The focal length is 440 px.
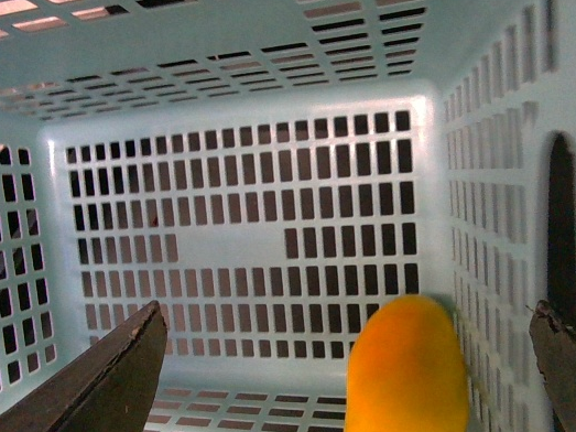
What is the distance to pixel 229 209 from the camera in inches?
13.12

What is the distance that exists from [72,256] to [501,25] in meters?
0.351

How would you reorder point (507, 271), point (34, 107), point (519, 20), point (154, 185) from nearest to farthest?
point (519, 20), point (507, 271), point (34, 107), point (154, 185)

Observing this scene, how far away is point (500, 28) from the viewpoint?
6.05 inches

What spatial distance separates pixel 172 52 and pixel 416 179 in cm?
16.9

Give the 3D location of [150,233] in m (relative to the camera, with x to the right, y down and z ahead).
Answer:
(-0.109, 0.014, 0.350)

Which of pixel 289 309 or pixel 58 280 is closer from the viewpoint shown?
pixel 289 309

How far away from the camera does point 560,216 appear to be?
0.123 m

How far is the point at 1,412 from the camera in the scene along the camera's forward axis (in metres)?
0.321

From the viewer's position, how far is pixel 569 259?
119 millimetres

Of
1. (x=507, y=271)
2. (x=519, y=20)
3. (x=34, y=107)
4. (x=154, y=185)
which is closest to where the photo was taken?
(x=519, y=20)

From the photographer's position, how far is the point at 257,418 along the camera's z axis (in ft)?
0.968

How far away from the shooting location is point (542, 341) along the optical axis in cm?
9.4

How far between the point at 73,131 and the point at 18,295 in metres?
0.133

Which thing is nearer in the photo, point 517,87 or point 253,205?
point 517,87

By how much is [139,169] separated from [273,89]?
0.125m

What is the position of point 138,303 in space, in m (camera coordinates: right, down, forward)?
(-0.122, 0.071, 0.360)

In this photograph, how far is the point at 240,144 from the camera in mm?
324

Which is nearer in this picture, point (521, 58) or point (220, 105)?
point (521, 58)

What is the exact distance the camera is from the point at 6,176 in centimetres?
33.7

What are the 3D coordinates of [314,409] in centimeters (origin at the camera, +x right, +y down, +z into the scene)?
(1.8, 13.1, 29.6)

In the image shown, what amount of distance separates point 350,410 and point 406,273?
0.106 metres

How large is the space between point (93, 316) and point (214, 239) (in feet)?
0.432
